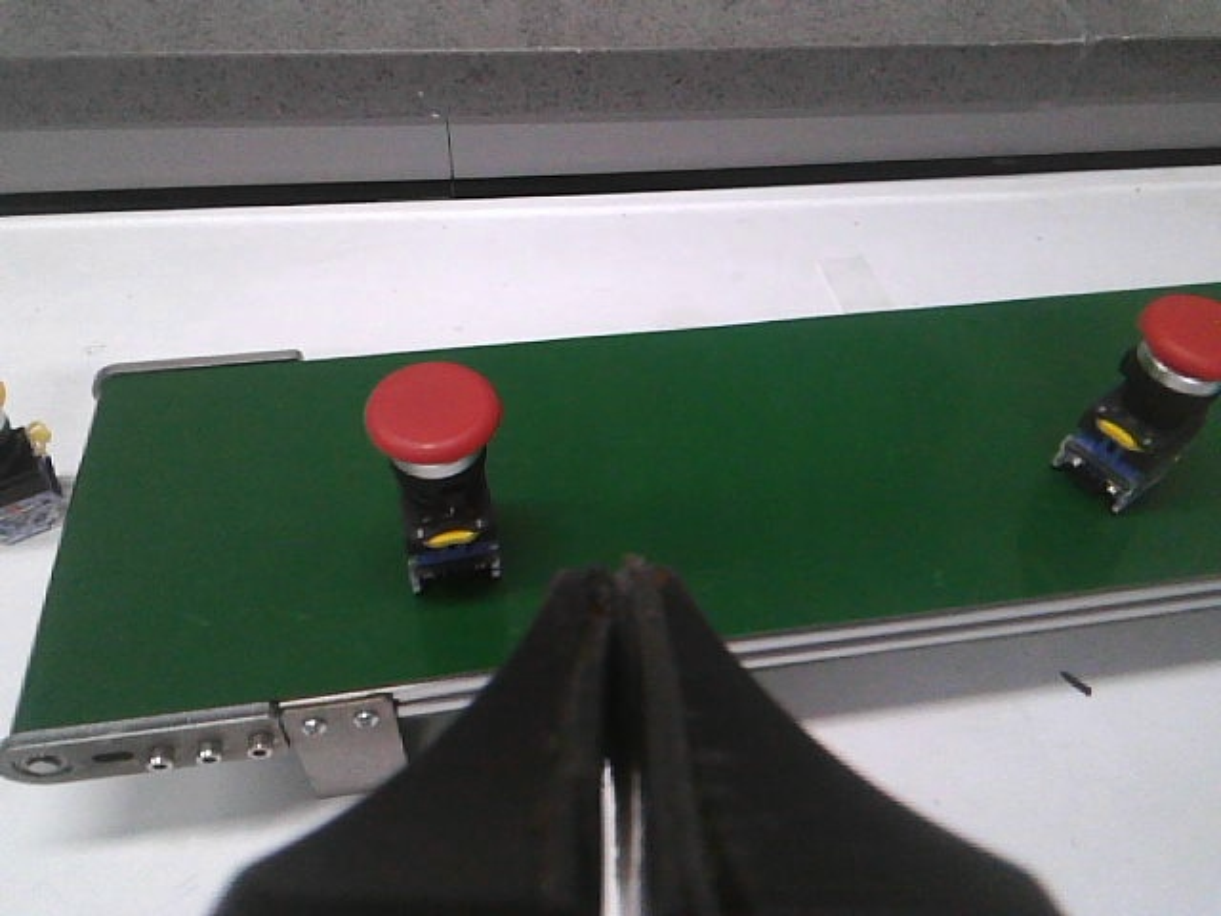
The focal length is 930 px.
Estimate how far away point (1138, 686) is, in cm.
37.7
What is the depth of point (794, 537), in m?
0.332
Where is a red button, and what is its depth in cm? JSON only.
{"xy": [434, 411], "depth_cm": 26.9}
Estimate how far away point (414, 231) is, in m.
0.548
